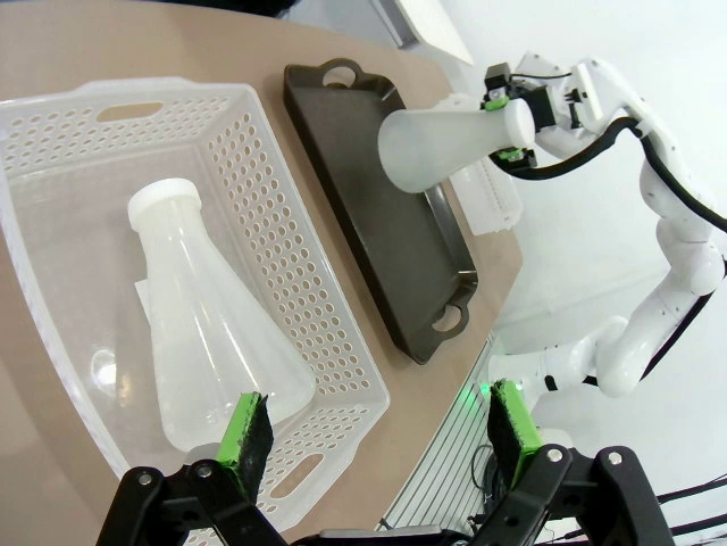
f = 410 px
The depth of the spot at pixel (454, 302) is 62.5 cm.
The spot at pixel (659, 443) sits 152.4 cm from the camera.
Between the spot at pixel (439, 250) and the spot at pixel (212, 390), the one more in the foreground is the spot at pixel (212, 390).
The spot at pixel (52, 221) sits 21.7 cm from the camera.
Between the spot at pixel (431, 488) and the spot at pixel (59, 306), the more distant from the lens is the spot at pixel (431, 488).
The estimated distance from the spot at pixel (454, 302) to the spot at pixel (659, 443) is 176.4 cm.
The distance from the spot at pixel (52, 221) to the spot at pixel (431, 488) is 75.6 cm.
